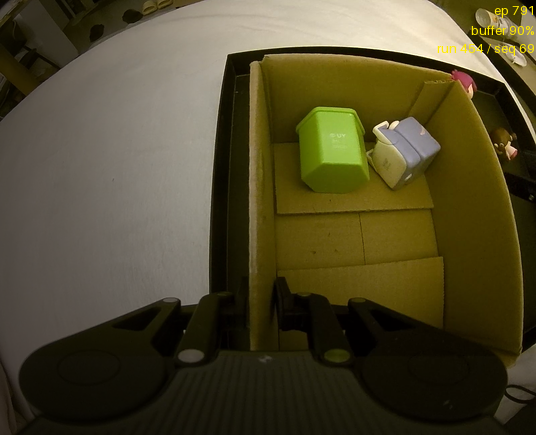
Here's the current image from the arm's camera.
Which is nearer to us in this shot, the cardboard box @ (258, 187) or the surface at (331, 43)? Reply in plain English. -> The cardboard box @ (258, 187), I think.
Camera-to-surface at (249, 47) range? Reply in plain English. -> That's 27 centimetres.
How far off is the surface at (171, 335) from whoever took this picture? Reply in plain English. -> Estimated at 8 centimetres.
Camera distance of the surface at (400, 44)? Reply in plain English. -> Around 25 centimetres.
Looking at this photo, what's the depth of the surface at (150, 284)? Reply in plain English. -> It's 20 centimetres away.
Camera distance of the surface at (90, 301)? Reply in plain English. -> I'd say 20 centimetres.
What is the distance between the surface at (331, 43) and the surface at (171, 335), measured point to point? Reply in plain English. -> 36 centimetres
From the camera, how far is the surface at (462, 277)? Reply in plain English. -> Estimated at 14 centimetres.
